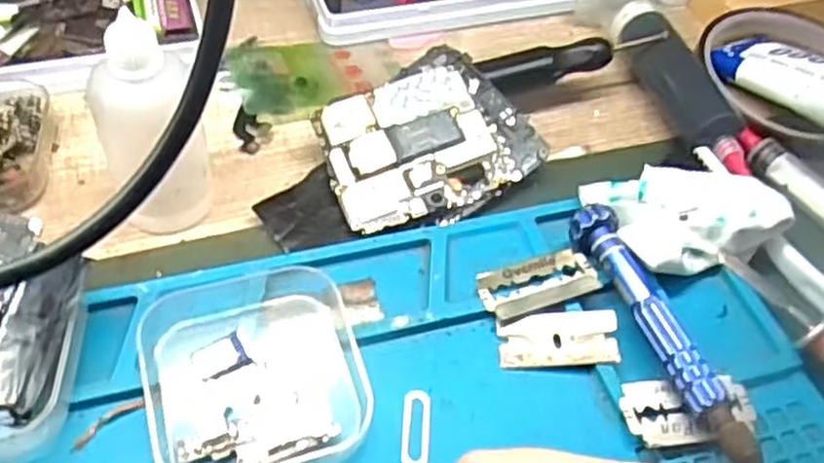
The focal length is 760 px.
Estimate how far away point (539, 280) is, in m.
0.267
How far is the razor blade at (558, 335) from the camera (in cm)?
25.7
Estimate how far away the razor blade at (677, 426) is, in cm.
24.1
